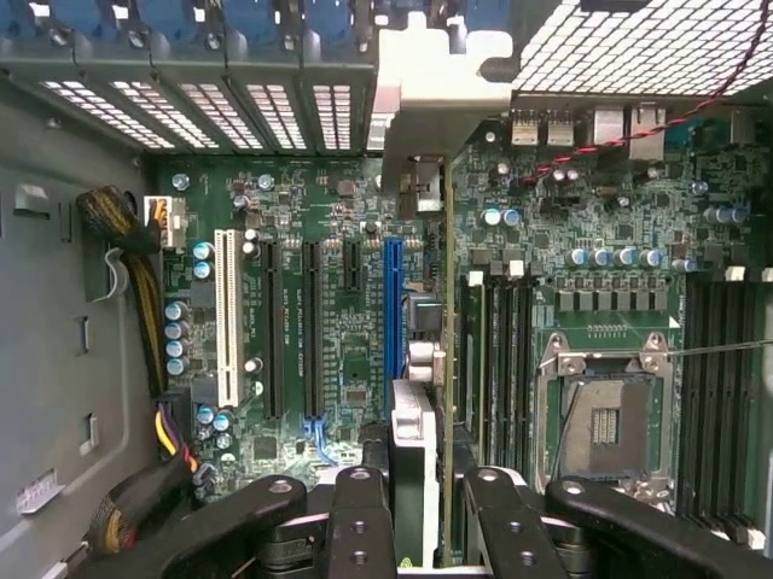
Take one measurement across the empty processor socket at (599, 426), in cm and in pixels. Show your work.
True size ≈ 4.6 cm
Endpoints: (567, 424), (647, 429)
Apparent size = √((647 - 567)² + (429 - 424)²) = 80 px
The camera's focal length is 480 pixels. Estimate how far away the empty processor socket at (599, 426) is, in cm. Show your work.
Depth = focal length · true size / apparent size = 480 · 4.6 / 80 = 27.6 cm
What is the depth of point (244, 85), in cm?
14.5
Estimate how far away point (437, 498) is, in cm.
12.4
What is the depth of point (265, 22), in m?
0.12
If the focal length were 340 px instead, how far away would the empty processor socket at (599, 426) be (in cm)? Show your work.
Depth = focal length · true size / apparent size = 340 · 4.6 / 80 = 19.5 cm
